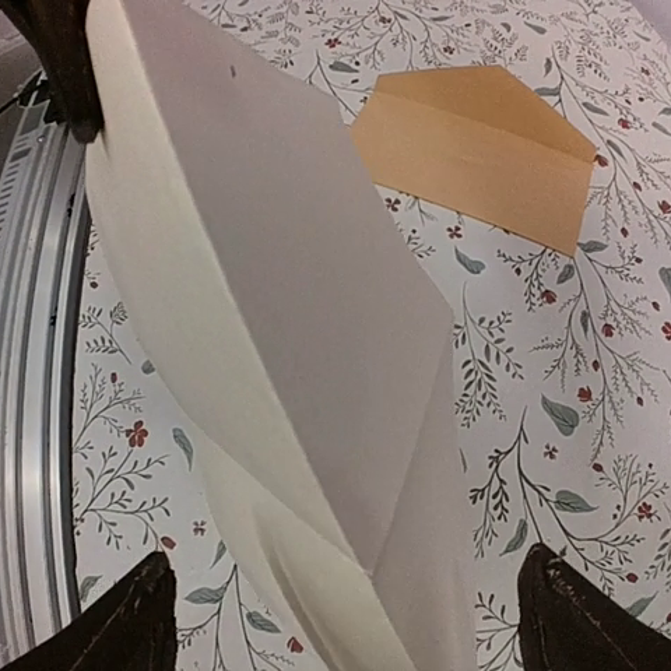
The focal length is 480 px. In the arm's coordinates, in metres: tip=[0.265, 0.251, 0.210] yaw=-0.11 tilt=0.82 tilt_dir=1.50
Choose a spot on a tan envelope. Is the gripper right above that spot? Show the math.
Tan envelope: pixel (464, 139)
Spot straight below the gripper: (361, 535)
Error right in the image ≈ 0.105 m
Error up in the image ≈ 0.317 m
Image right, in the arm's axes = (cos(yaw), sin(yaw)) = (cos(-0.11), sin(-0.11)) = (0.994, -0.110)
Image up, in the arm's axes = (-sin(yaw), cos(yaw)) = (0.110, 0.994)
Move = error right * image right + error up * image up = 0.105 * (0.994, -0.110) + 0.317 * (0.110, 0.994) = (0.139, 0.304) m
Goal = tip + move = (0.265, 0.251) + (0.139, 0.304) = (0.404, 0.555) m
Length of the move = sqrt(0.139^2 + 0.304^2) = 0.334 m
Lined up (within 0.02 m)? 0.334 >= 0.02, so no
